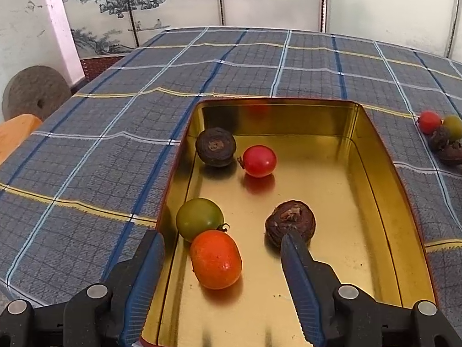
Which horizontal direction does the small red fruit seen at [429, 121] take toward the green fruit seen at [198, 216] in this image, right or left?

left

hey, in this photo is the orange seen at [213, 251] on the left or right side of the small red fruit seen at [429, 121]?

left

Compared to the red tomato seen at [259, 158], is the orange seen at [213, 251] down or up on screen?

down

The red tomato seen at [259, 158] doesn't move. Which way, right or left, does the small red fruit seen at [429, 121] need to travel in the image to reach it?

left

